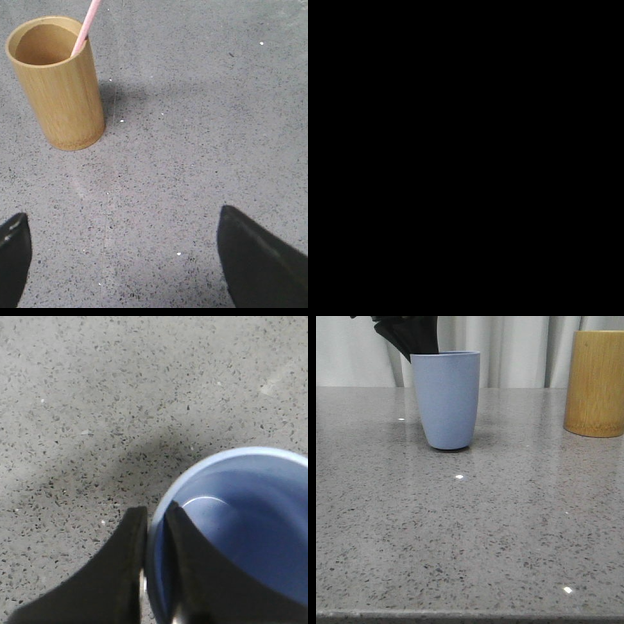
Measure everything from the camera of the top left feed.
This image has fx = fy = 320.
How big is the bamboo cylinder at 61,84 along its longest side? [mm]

146 mm, roughly.

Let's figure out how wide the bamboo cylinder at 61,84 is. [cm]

7.4 cm wide.

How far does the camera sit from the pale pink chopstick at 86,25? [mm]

Looks like 284 mm.

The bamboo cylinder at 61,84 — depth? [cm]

Approximately 29.6 cm.

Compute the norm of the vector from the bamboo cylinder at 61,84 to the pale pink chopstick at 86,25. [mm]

Roughly 57 mm.

